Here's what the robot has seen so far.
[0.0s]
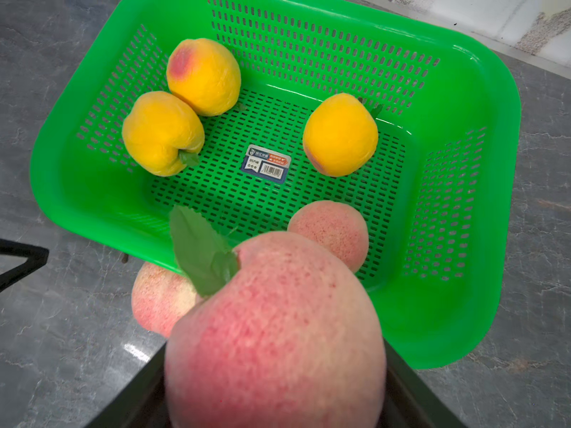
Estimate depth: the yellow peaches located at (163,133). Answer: Roughly 223 millimeters from the viewpoint.
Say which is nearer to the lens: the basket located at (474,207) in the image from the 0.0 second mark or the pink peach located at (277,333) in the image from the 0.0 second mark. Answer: the pink peach
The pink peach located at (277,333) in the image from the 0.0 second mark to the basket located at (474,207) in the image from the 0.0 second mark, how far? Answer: ~211 millimeters
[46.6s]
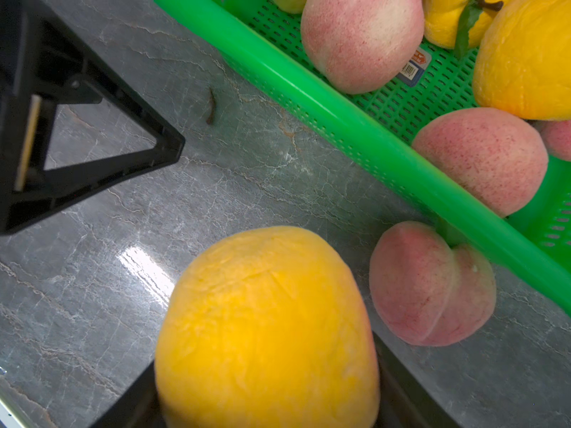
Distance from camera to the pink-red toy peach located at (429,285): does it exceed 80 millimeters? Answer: Yep.
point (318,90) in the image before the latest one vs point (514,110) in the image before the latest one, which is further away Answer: That would be point (318,90) in the image before the latest one.
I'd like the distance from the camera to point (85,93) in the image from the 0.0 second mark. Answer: About 209 millimeters from the camera.
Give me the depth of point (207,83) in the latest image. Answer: The depth is 210 millimeters.
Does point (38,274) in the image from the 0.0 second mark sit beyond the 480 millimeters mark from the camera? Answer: Nope.
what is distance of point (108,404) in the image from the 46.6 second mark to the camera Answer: I'd estimate 180 millimeters.
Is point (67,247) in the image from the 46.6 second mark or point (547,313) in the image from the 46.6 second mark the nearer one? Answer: Should be point (67,247) in the image from the 46.6 second mark.
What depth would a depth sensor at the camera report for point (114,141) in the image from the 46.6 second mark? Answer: Depth: 198 millimeters.
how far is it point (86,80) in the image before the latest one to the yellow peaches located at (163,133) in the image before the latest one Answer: I'd say 81 millimeters.
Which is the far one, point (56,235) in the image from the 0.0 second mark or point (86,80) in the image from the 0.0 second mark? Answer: Farther: point (56,235) in the image from the 0.0 second mark
